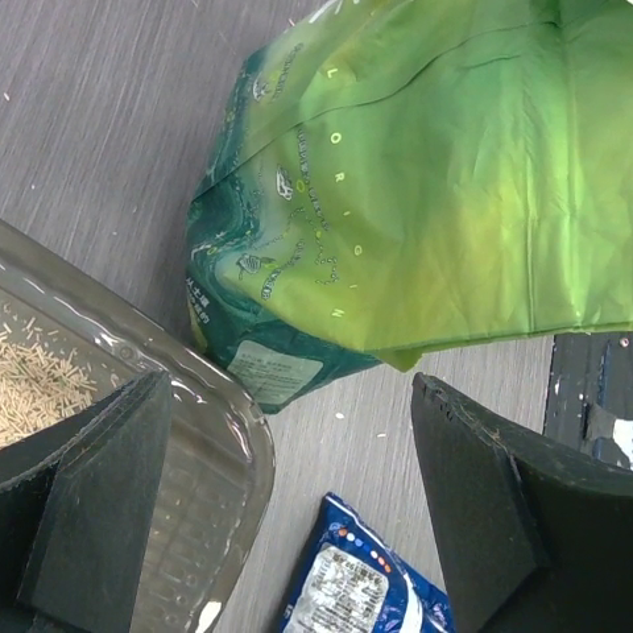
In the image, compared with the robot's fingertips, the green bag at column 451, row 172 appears higher.
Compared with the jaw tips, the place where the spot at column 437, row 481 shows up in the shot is lower.
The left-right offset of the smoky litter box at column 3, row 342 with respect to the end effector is 17.6 cm left.
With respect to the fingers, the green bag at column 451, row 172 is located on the right.
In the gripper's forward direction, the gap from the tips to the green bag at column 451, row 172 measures 4.8 cm.
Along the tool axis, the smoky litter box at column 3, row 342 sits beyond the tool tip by 10.8 cm.
